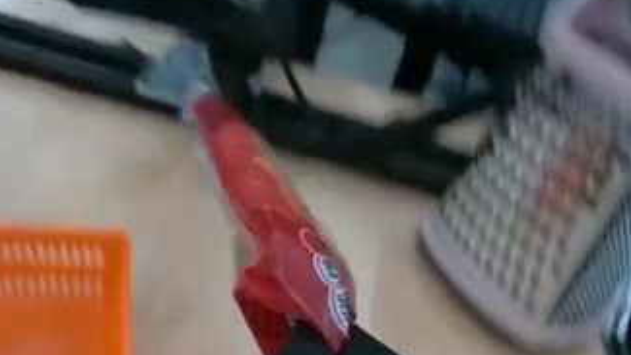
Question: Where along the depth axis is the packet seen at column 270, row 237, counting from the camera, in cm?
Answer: 12.3 cm

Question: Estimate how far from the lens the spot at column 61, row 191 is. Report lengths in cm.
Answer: 48.4 cm

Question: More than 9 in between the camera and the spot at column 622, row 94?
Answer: yes

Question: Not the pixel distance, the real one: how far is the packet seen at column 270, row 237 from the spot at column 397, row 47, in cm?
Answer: 68.2 cm

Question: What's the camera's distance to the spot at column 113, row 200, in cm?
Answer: 49.0 cm

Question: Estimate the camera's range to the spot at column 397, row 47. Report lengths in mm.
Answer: 776 mm

